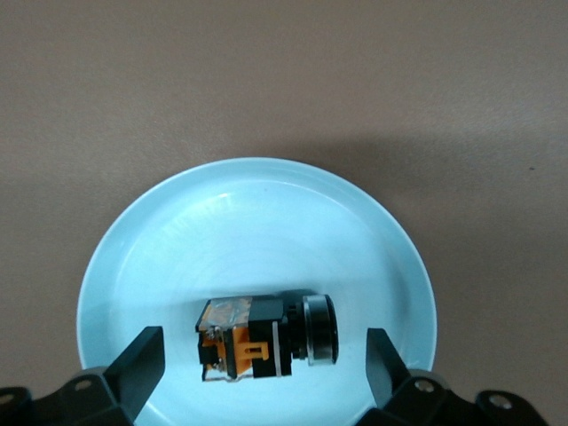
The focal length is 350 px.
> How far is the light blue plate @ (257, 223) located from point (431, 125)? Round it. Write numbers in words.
four inches
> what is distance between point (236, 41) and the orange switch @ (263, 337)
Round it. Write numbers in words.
six inches
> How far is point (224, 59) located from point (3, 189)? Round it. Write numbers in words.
five inches
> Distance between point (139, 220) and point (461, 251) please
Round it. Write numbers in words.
seven inches
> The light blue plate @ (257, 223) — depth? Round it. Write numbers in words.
seven inches
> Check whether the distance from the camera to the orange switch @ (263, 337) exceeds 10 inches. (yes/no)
no
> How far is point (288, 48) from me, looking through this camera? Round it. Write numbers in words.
seven inches
